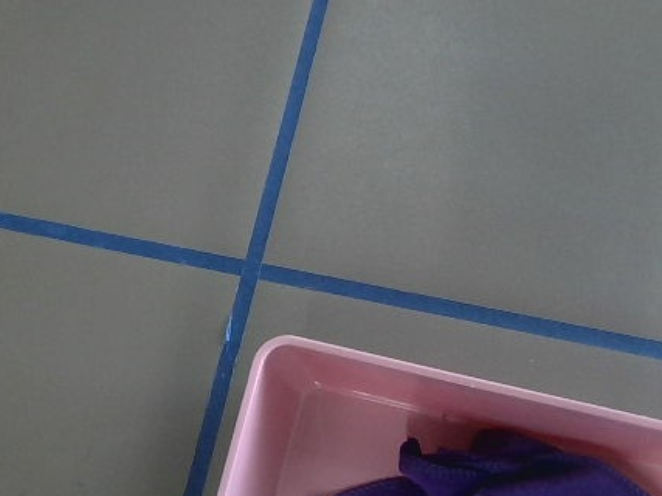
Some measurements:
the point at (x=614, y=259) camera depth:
41 cm.
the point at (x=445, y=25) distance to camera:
47 cm.
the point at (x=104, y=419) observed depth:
41 cm.
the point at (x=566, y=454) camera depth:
35 cm.
